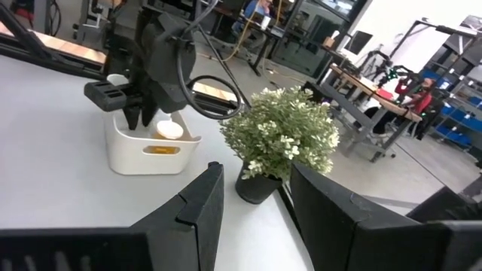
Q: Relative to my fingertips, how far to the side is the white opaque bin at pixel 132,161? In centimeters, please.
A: Left: 17.0 centimeters.
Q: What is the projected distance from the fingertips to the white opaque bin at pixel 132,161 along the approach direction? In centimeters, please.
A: Approx. 23.1 centimeters.
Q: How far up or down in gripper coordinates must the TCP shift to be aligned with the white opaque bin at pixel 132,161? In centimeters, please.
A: Down: 11.3 centimeters.
